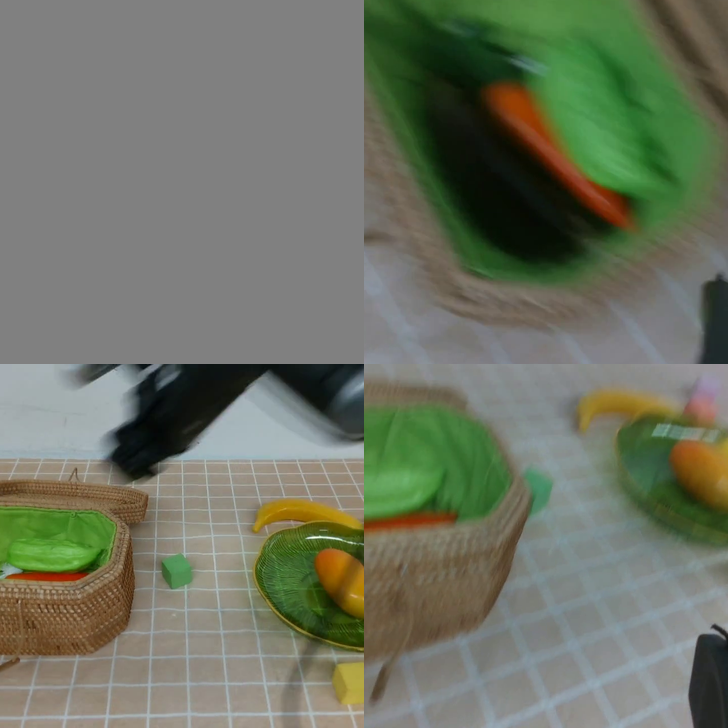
the carrot at pixel x=553, y=152 depth: 319 mm.
pixel x=597, y=331 observed depth: 339 mm.
pixel x=566, y=329 distance from viewpoint: 340 mm.
pixel x=678, y=346 distance to camera: 332 mm.
pixel x=624, y=199 depth from viewpoint: 314 mm.
farther object (pixel x=693, y=104 | pixel x=401, y=78): Pixel x=401, y=78.
Euclidean distance pixel x=566, y=329 to the carrot at pixel x=553, y=152: 119 mm.
